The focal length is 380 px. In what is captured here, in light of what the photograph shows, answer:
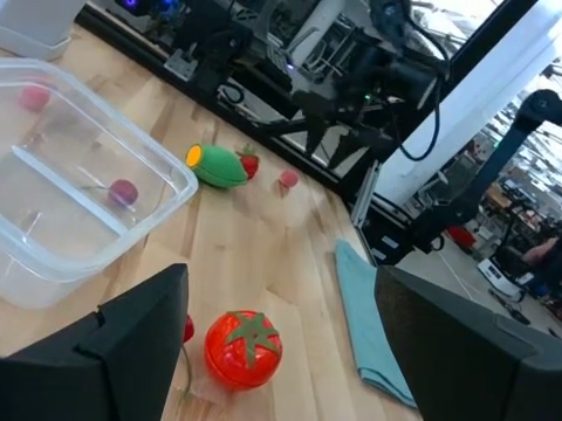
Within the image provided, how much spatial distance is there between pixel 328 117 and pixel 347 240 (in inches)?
8.28

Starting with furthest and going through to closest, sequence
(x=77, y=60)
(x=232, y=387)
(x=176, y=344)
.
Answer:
(x=77, y=60) → (x=232, y=387) → (x=176, y=344)

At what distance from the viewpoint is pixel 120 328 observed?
0.07 meters

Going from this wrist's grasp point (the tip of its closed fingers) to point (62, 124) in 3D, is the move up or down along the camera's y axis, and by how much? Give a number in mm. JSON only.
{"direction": "up", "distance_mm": 98}

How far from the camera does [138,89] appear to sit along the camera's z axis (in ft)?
1.89

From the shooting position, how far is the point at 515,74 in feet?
11.60

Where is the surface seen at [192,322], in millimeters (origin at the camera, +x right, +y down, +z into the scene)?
(-72, 91, 301)

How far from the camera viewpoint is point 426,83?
0.57 metres

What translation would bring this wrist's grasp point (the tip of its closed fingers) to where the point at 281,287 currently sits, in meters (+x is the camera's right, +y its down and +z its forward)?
(-0.001, 0.066, 0.316)

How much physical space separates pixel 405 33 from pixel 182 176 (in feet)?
1.45

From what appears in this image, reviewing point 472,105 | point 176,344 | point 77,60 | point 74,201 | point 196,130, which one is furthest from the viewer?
point 472,105

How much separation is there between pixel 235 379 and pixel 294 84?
3.033 feet

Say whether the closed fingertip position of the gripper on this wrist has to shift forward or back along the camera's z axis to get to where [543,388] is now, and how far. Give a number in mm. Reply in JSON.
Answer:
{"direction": "back", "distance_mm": 53}

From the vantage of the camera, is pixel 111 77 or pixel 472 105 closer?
pixel 111 77

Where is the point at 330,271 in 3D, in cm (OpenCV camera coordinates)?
(6.8, 8.6, 53.4)

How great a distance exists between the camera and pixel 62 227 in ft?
0.93

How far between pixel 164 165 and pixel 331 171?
1.881ft

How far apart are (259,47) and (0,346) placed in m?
0.62

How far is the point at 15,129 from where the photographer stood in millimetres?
312

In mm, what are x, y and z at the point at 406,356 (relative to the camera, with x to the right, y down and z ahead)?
(29, 34, 92)

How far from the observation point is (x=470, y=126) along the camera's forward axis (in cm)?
375.3

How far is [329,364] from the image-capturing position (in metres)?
0.38

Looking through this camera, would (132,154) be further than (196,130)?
No

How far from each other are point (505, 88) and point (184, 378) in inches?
162.00

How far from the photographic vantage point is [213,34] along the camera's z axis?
668 millimetres

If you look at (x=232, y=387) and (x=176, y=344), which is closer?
(x=176, y=344)

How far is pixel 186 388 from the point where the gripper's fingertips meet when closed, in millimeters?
189
